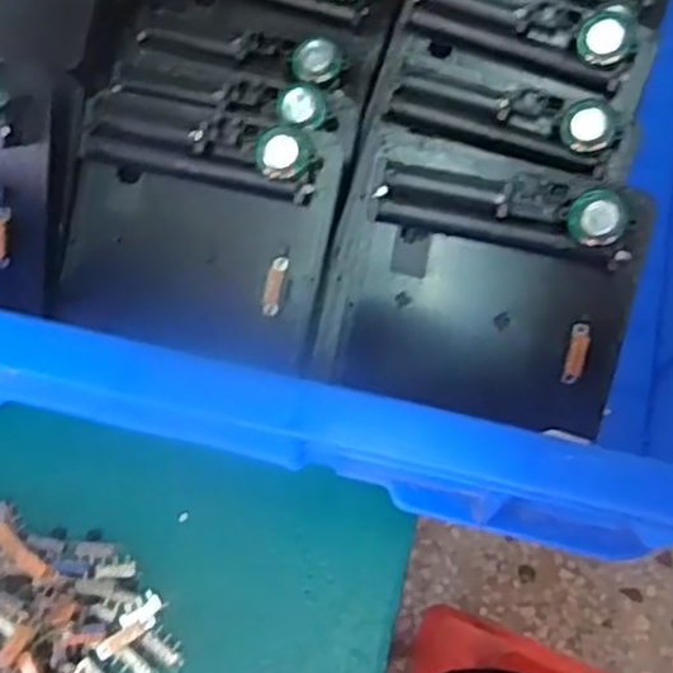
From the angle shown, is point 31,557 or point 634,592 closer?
point 31,557

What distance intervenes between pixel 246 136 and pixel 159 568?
0.184 m

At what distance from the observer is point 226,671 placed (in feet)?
1.101

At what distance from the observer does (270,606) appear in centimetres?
34.6

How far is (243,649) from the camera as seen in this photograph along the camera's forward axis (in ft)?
1.111

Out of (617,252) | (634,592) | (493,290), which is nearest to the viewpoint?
(617,252)

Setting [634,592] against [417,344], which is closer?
[417,344]

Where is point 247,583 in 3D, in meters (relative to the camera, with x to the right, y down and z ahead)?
(-0.037, 0.104, 0.349)

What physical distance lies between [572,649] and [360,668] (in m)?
0.807

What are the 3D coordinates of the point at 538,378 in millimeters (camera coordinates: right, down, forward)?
(82, 17, 338)

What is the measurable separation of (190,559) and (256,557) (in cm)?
2.8

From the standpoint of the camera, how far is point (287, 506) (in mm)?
359

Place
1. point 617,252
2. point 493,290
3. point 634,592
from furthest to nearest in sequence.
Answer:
point 634,592, point 493,290, point 617,252

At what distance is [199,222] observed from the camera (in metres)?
0.359

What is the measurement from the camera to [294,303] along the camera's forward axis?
0.355 m

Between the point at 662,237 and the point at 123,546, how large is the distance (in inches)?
11.10

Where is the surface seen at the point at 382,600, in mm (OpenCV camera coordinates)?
(19, 109, 342)

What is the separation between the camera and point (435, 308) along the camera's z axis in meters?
0.349

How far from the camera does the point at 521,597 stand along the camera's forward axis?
1069 mm

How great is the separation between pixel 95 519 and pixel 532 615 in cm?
83.7

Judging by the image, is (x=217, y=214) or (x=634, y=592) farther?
(x=634, y=592)

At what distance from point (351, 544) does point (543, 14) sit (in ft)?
0.793

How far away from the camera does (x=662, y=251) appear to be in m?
0.390
